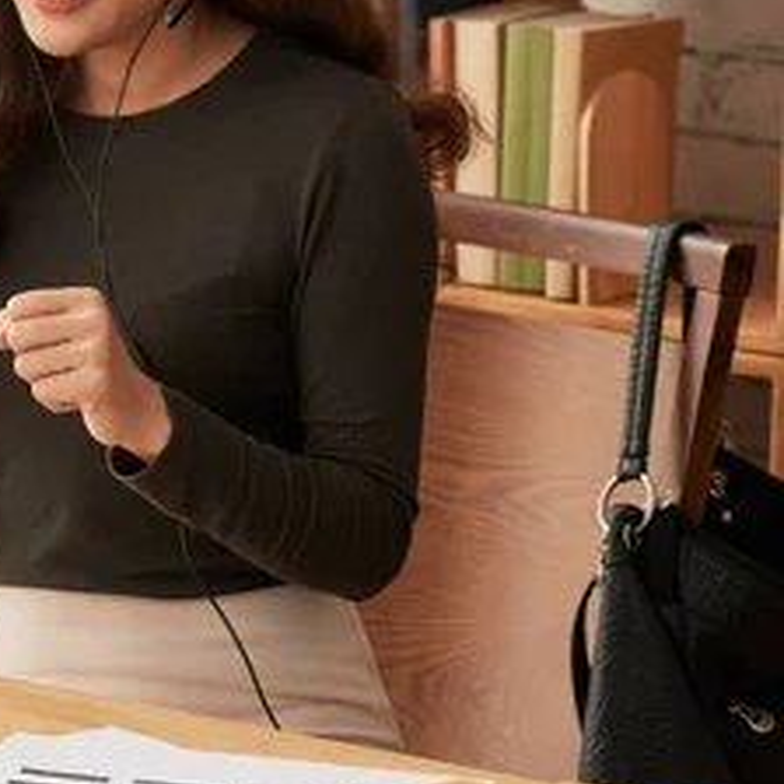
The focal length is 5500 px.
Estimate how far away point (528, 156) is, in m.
5.02
